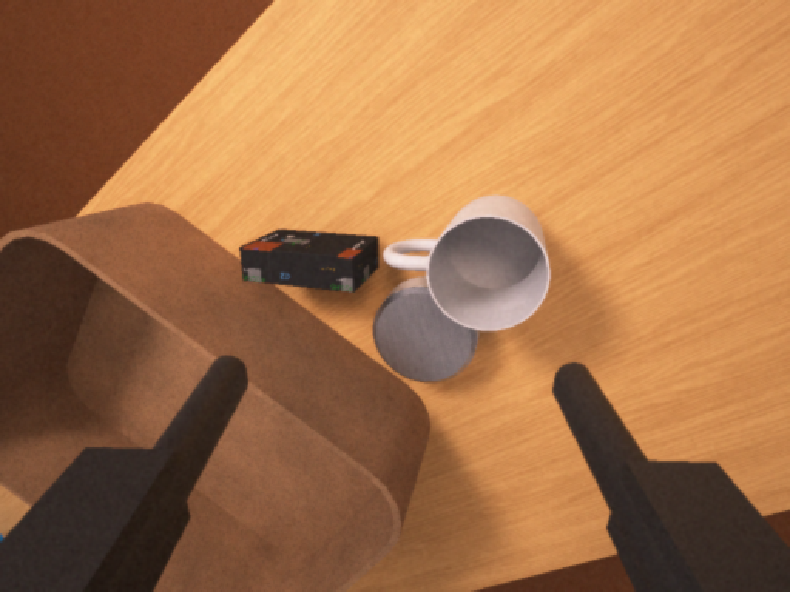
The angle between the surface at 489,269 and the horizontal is 0 degrees.
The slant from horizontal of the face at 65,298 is 90 degrees.
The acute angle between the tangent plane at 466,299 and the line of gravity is 1 degree.
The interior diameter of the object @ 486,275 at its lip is 7.3 cm.
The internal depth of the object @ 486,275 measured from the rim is 7.6 cm.
